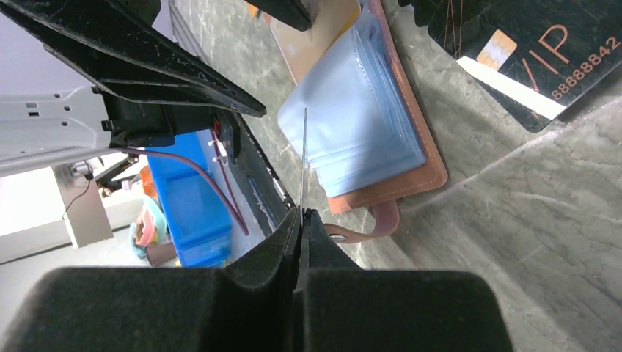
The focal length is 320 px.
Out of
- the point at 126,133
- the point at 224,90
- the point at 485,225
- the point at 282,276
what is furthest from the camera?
the point at 126,133

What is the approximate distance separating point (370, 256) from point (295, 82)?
136 millimetres

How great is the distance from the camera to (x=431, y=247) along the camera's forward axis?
0.521 ft

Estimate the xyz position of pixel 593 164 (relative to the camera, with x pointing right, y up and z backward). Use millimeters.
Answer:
(80, 3, -91)

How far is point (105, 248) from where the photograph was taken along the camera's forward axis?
2907mm

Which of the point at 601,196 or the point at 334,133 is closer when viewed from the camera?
the point at 601,196

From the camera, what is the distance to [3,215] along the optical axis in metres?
2.307

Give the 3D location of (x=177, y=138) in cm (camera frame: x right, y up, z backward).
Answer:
(-30.4, 7.9, -69.4)

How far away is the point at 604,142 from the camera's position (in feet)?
0.286

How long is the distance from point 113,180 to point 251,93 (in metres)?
1.243

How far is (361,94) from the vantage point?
5.99 inches

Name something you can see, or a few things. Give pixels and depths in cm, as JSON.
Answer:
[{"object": "sleeves", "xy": [359, 125], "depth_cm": 16.3}]

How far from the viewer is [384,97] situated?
0.475 feet

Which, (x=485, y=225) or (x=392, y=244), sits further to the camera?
(x=392, y=244)

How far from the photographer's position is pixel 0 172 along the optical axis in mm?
639

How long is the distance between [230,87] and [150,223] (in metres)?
3.155

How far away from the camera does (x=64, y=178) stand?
0.895 meters

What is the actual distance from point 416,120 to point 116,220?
141.87 inches
